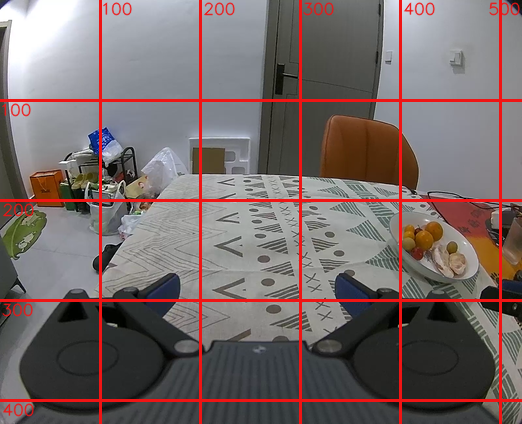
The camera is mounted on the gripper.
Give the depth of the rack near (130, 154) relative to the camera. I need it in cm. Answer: 167.2cm
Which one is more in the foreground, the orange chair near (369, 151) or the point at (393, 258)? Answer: the point at (393, 258)
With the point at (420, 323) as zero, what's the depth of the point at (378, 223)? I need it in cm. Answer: 39.7cm
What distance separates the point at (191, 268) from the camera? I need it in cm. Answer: 32.9cm
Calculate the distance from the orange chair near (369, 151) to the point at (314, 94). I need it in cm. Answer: 94.2cm
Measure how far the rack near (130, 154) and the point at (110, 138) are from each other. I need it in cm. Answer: 22.1cm
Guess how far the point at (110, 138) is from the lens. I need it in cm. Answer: 157.9cm
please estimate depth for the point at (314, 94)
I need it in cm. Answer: 157.7cm
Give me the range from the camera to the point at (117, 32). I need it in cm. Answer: 117.9cm
